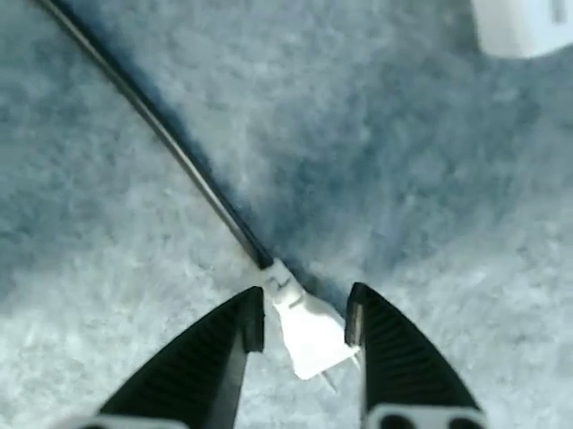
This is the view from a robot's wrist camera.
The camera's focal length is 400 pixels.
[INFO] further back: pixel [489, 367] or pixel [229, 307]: Pixel [489, 367]
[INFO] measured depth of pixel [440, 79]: 11 cm
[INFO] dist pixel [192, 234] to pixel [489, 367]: 13 cm
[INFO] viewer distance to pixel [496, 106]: 11 cm
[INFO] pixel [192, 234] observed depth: 12 cm
